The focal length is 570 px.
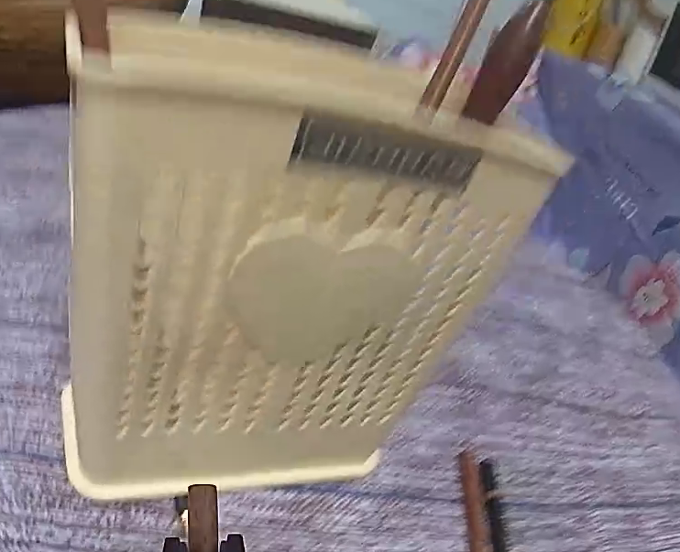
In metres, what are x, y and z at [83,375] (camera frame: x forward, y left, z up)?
(0.150, 0.074, -0.028)

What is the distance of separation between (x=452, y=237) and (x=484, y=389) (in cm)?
18.3

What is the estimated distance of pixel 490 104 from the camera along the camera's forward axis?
18.9 centimetres

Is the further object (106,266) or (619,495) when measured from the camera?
(619,495)

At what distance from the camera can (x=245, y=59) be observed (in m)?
0.17

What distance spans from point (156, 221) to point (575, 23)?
3.904 ft

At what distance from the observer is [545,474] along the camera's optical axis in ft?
0.93

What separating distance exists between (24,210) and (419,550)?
304mm

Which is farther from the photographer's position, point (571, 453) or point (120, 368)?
point (571, 453)

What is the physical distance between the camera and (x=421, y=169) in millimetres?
143

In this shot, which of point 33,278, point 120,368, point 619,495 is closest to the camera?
point 120,368

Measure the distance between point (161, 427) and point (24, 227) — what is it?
0.670 ft

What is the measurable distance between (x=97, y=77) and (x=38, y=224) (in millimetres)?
252

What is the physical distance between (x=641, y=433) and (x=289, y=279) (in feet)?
1.06

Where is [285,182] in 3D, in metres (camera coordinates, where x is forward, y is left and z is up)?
(0.131, 0.012, 0.022)

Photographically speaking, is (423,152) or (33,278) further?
(33,278)

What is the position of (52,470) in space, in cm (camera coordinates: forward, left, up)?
(18.1, 10.7, -7.1)

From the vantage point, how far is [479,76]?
187 millimetres

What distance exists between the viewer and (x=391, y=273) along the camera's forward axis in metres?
0.16

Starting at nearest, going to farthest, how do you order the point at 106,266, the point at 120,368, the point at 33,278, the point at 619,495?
the point at 106,266 < the point at 120,368 < the point at 33,278 < the point at 619,495

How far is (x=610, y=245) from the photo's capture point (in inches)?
34.02

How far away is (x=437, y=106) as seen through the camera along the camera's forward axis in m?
0.20

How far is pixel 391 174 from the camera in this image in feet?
0.46
